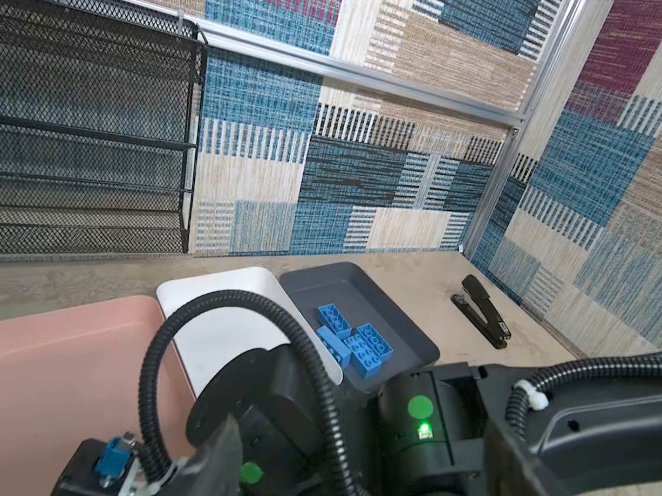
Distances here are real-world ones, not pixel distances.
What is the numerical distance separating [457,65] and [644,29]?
0.368 meters

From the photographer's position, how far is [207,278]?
623 millimetres

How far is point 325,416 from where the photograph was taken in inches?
7.50

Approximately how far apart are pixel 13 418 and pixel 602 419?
0.537m

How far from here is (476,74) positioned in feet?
2.574

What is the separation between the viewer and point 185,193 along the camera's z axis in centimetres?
67.5

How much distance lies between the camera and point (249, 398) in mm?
198

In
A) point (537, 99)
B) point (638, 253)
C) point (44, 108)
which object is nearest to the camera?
point (44, 108)

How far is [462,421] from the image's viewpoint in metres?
0.208

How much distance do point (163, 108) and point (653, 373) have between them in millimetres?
669

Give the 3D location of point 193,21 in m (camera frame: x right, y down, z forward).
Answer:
(-0.195, -0.307, 0.522)

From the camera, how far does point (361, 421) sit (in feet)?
0.773

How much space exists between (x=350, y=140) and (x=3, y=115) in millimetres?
546

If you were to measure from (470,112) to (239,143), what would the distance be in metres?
0.520

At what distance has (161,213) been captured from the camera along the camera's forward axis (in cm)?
66.4

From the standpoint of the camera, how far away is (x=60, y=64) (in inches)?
20.62

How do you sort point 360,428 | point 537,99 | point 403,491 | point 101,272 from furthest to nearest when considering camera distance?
point 537,99
point 101,272
point 360,428
point 403,491

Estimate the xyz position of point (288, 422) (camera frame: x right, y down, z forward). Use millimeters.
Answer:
(-21, 83, 193)

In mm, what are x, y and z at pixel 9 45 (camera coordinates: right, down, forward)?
(-415, -249, 494)

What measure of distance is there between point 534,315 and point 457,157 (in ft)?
1.421

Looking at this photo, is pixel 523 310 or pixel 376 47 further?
pixel 523 310

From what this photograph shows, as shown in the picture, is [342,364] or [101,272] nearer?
[342,364]
